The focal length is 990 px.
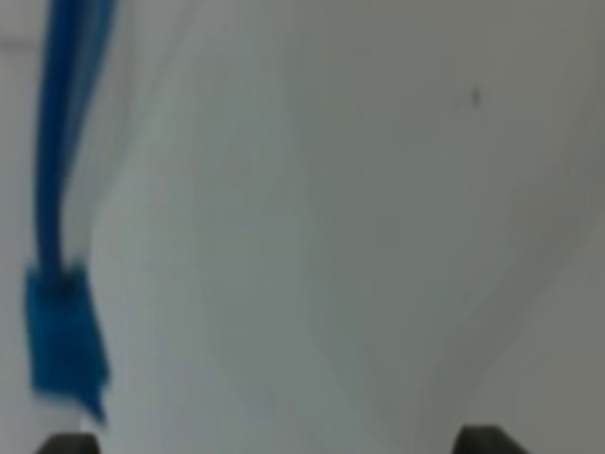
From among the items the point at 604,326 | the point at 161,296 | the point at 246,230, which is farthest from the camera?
the point at 161,296

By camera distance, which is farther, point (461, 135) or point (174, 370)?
point (174, 370)

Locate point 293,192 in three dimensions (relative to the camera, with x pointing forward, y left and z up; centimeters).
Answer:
(28.9, 0.3, 1.0)

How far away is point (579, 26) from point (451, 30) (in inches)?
1.54

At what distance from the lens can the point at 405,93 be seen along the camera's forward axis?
234mm

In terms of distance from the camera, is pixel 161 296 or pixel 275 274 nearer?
pixel 275 274

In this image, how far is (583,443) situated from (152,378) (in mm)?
263

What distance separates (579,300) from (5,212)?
1.044 feet

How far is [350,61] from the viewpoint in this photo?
25.5cm

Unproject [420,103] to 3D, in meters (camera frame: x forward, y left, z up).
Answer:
(0.229, -0.027, 0.028)

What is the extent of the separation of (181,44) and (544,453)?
0.709 ft

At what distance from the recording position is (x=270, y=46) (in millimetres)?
295

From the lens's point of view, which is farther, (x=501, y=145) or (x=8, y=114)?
(x=8, y=114)

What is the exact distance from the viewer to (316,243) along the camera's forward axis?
27.8 centimetres

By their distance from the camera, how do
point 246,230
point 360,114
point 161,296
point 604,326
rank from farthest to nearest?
point 161,296 → point 246,230 → point 360,114 → point 604,326

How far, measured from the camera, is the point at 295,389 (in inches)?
11.67

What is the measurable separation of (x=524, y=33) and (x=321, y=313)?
0.359 feet

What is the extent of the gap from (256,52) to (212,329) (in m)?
0.104

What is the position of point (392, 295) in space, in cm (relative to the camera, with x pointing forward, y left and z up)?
(24.4, -2.2, -1.7)

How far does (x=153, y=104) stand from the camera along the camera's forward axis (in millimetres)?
392

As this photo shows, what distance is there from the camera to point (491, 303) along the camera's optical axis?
0.688 ft

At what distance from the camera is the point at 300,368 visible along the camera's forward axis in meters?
0.292

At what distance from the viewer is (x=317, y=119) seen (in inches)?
10.72
